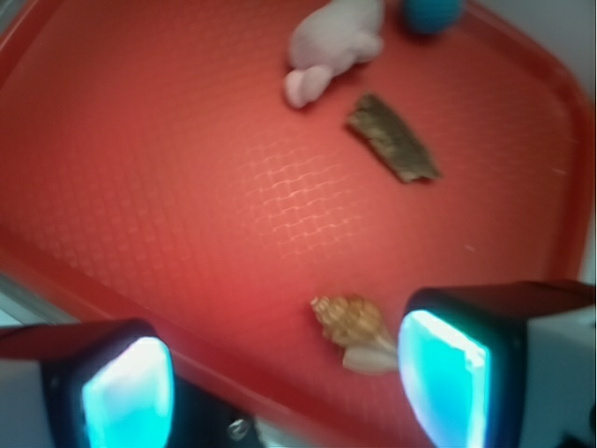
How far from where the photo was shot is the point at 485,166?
0.622 feet

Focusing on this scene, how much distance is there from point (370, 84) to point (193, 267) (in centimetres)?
15.5

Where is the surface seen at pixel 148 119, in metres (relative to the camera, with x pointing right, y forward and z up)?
(-0.079, 0.177, 0.064)

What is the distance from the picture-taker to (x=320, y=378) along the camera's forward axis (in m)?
0.165

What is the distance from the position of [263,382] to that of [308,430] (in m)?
0.033

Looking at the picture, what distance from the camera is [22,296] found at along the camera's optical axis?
0.156m

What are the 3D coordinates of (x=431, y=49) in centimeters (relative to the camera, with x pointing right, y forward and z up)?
(10.0, 19.9, 12.1)

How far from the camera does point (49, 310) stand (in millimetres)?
156

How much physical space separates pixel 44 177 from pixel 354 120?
182mm

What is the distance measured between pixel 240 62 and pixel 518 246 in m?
0.208

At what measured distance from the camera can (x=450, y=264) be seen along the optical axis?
178 millimetres

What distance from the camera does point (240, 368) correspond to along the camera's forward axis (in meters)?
0.160

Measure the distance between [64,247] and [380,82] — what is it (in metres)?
0.212

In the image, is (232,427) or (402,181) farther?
(402,181)

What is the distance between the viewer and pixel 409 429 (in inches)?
6.46

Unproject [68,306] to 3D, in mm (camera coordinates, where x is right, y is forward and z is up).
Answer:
(-113, 154, -41)

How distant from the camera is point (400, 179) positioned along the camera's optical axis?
184 mm

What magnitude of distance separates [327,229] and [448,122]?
106 millimetres

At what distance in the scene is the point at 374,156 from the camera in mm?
184
